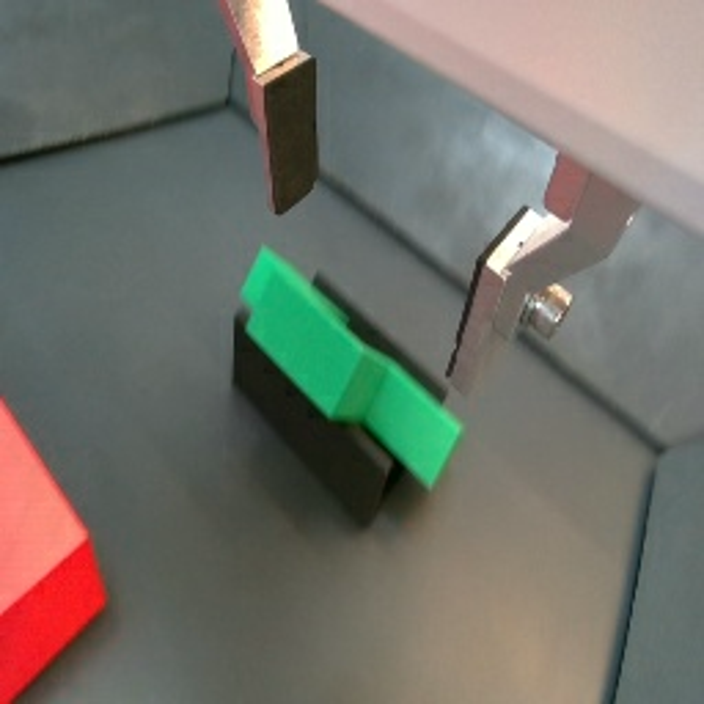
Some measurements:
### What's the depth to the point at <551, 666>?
240mm

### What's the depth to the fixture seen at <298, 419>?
266mm

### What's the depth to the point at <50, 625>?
177mm

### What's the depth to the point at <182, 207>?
403mm

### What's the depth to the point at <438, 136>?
453mm

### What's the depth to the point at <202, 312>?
333mm

